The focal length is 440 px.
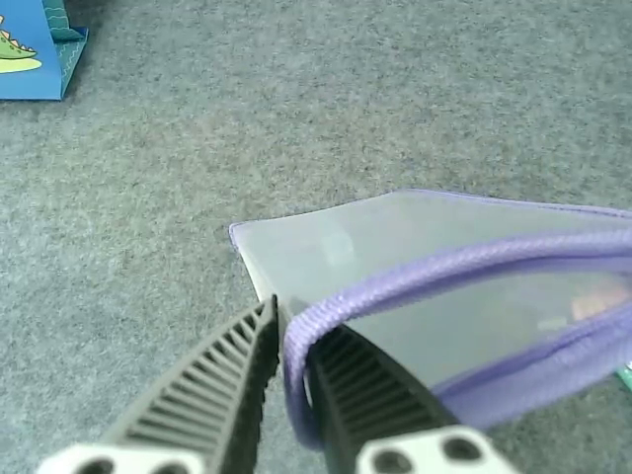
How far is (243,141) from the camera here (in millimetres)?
344

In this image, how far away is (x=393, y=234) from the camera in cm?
28.3

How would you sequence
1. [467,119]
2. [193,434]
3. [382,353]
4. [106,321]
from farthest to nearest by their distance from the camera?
[467,119] > [106,321] > [382,353] > [193,434]

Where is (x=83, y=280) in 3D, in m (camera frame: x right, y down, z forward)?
(-0.158, 0.030, 0.307)

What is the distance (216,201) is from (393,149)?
0.137m

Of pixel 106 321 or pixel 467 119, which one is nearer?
pixel 106 321

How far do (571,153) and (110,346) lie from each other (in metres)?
0.344

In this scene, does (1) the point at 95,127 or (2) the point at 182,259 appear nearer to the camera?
(2) the point at 182,259

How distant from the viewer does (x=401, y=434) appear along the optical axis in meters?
0.082

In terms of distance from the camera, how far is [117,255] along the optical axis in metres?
0.313

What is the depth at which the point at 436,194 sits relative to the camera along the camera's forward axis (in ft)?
1.035

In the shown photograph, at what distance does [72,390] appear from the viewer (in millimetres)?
279

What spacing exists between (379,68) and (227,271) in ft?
0.674

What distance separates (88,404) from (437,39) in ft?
1.227

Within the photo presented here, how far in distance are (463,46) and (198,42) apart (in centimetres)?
22.3

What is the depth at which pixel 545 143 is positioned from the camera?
1.074 ft

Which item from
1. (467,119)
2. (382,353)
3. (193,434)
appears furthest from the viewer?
(467,119)

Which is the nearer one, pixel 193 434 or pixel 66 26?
pixel 193 434

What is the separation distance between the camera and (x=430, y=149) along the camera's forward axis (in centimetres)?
33.2

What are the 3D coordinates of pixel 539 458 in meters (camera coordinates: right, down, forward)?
(0.125, 0.123, 0.248)

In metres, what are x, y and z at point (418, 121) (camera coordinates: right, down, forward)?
(0.080, -0.088, 0.342)

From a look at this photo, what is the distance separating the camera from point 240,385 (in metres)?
0.096

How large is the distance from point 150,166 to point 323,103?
14.3 centimetres
